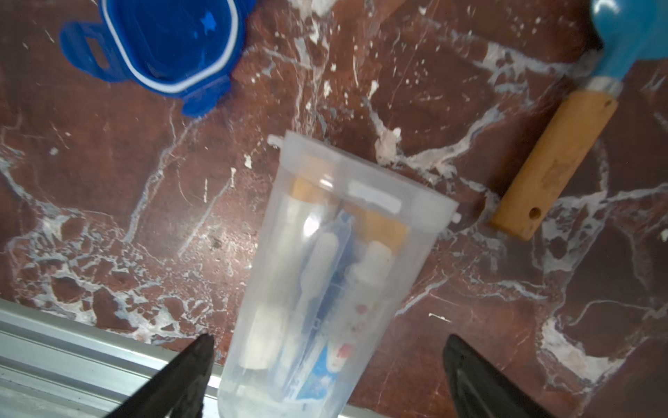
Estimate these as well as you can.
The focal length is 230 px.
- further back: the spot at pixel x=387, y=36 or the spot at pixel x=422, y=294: the spot at pixel x=422, y=294
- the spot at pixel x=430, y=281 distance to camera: 16 centimeters
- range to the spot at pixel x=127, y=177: 16 centimeters
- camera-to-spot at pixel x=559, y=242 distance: 16 centimeters
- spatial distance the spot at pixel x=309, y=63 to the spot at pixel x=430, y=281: 16 centimeters
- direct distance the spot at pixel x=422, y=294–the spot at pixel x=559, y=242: 10 centimeters
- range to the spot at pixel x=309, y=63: 15 centimeters
